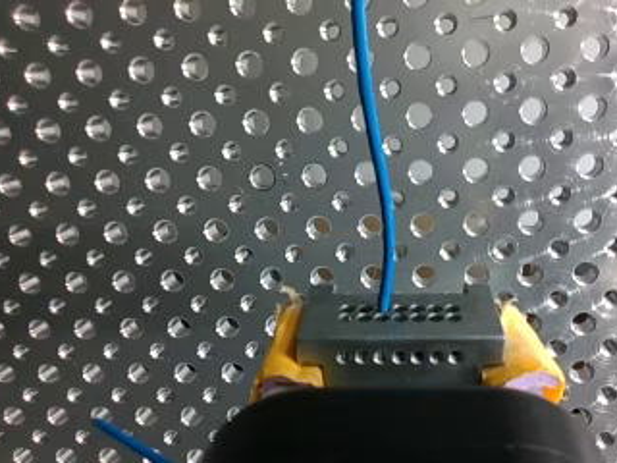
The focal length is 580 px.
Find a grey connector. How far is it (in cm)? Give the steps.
Position in the image: (400, 321)
Endpoints: (297, 334), (502, 334)
Size in pixels = 502 − 297 = 205 px
Physical size ≈ 4.1 cm
Depth = focal length × physical size / size in pixels = 580 × 4.1 / 205 = 11.6 cm
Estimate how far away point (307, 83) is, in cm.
20.9
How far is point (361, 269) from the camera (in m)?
0.225
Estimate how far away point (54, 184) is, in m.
0.226
